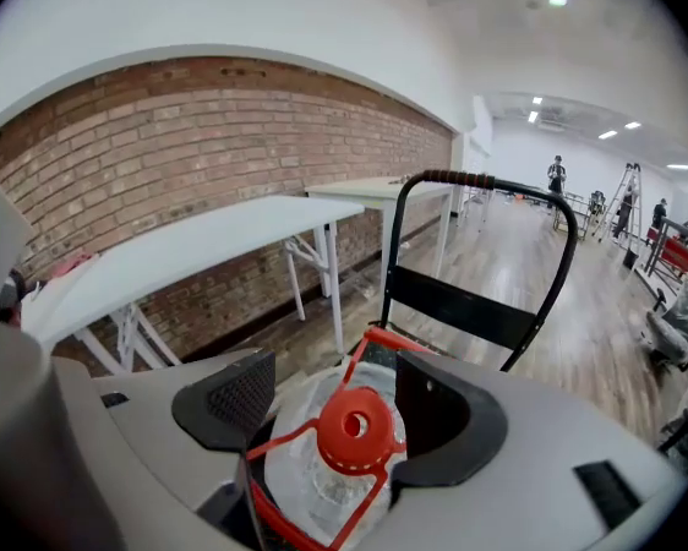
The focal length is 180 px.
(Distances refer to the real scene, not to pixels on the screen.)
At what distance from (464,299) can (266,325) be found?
1.085m

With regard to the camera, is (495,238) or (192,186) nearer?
(192,186)

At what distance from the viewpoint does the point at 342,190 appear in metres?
0.787

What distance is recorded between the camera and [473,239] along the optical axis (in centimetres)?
210.2

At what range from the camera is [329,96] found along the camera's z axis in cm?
81.4

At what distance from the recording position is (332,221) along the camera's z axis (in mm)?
427

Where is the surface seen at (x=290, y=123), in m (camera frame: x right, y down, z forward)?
(-0.265, -0.778, 0.748)

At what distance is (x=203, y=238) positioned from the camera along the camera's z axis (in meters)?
0.352

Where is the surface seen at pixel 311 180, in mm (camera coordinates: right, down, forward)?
(-183, -546, 973)

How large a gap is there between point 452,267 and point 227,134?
1.885 m

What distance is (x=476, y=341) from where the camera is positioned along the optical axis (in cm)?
92.1

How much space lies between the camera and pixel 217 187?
2.134 ft

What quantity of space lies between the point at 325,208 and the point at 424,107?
1.795 meters

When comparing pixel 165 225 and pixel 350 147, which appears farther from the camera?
pixel 350 147

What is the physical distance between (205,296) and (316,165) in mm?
939

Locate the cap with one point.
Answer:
[355, 425]

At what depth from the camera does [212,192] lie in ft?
2.112

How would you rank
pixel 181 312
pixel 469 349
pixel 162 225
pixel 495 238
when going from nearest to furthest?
pixel 162 225 < pixel 181 312 < pixel 469 349 < pixel 495 238
